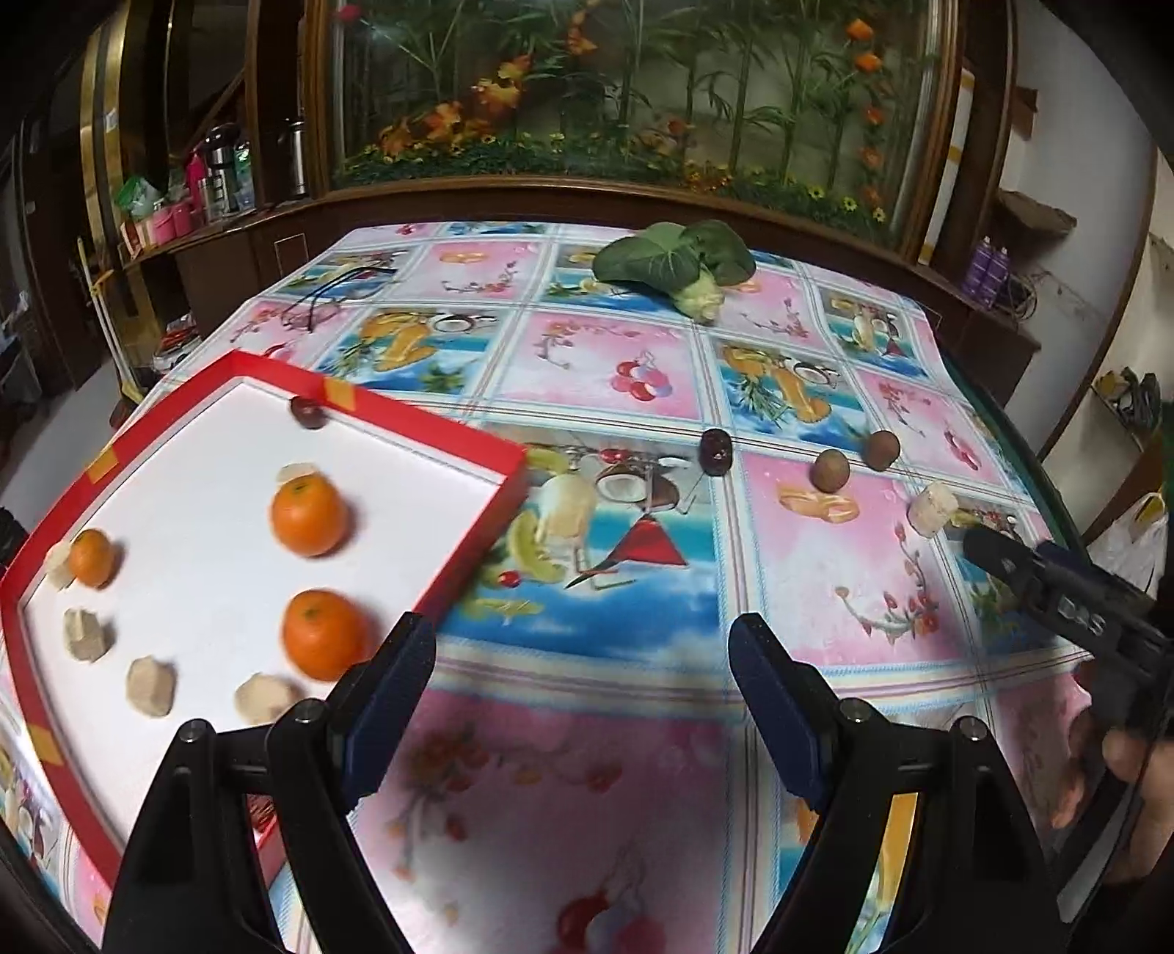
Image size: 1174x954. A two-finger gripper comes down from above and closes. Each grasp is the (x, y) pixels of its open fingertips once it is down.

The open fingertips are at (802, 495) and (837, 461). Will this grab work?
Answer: Yes

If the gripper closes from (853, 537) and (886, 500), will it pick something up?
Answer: No

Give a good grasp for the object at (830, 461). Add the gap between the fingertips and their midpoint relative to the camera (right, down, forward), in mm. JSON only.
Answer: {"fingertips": [[794, 459], [856, 501]], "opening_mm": 43, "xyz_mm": [136, -9, 228]}

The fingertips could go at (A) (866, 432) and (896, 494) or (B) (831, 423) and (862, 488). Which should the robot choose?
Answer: A

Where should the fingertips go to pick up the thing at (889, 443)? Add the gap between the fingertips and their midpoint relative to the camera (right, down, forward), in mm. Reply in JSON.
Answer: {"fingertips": [[849, 463], [902, 458]], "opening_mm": 57, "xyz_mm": [189, -23, 244]}

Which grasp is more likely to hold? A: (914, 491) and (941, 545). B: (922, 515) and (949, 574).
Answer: A

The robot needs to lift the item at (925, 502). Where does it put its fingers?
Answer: [[900, 490], [952, 542]]

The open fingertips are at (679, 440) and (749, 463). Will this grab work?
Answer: Yes

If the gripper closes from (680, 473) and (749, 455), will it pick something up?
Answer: Yes

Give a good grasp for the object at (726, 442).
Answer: [[679, 458], [745, 462]]

